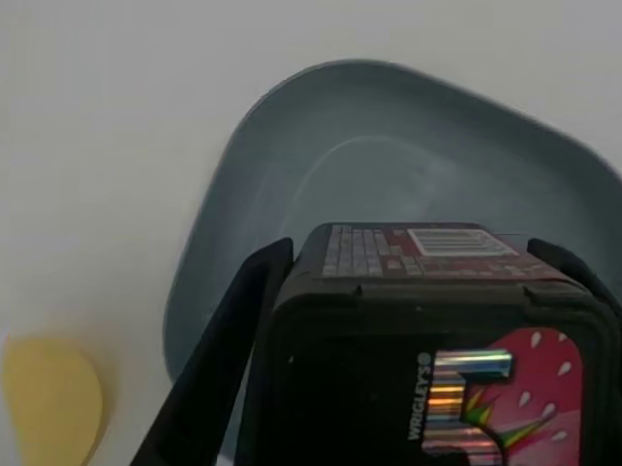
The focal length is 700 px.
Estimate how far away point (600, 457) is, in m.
0.092
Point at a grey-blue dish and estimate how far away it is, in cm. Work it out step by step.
Location: (420, 138)
Opposite edges: (191, 228), (621, 178)
Span in the image = sqrt((621 - 191)^2 + (228 - 178)^2) = 433 px
Physical span: about 12.7 cm
Depth = focal length * physical span / span in the image = 700 * 12.7 / 433 = 20.5 cm
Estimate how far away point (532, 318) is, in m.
0.088
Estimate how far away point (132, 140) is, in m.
0.247
